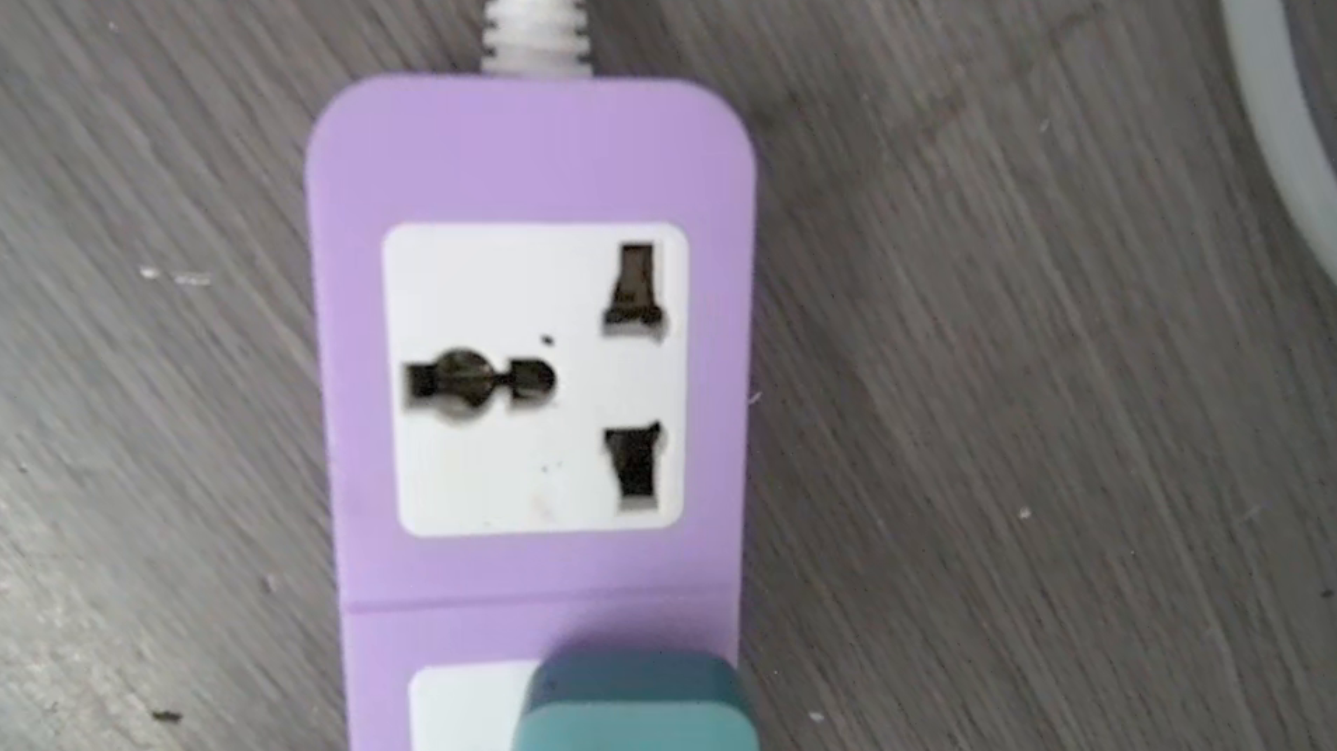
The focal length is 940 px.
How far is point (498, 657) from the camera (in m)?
0.110
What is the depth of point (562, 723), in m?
0.101
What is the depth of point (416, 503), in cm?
10.5
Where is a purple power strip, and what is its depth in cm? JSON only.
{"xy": [430, 150], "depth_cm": 9.6}
